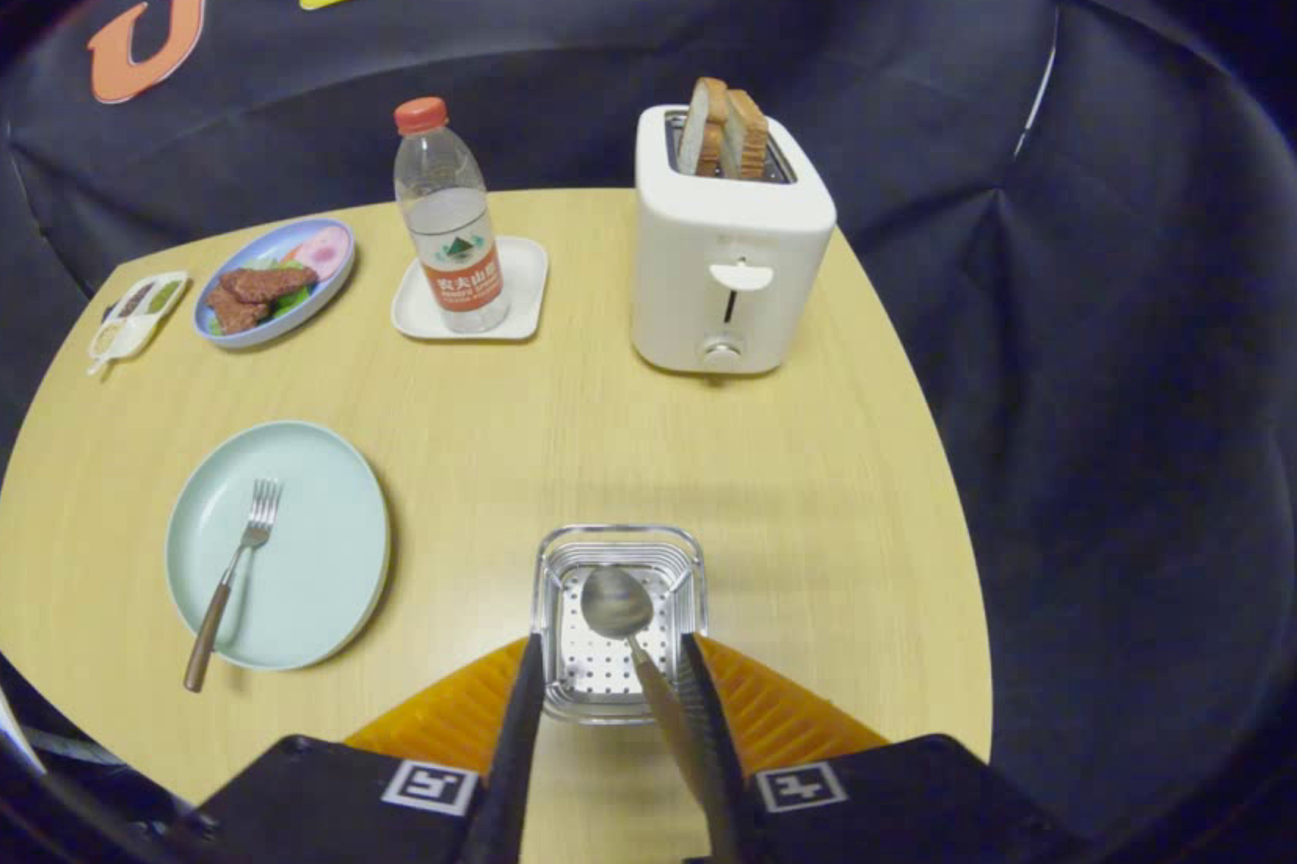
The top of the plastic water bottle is 232 millimeters above the work surface.
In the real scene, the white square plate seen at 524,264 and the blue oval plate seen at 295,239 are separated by 310 millimeters, point to point.
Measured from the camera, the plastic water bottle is 279 millimeters away.
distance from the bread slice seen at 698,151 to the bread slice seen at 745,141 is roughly 35 millimeters
